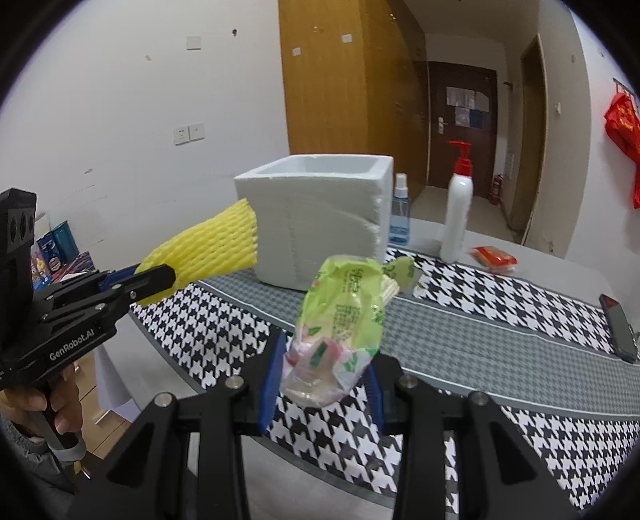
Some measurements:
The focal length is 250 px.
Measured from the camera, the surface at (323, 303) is 0.11 m away.
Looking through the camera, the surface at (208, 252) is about 0.16 m away.
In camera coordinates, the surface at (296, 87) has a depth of 1.26 m.
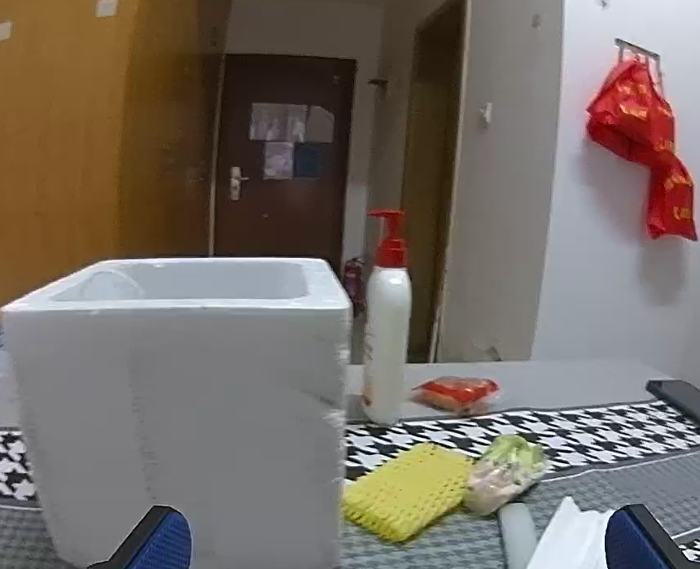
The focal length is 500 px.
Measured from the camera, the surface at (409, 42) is 2.96 m away.
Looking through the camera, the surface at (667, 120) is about 1.31 m away.
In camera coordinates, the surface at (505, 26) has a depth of 1.71 m.
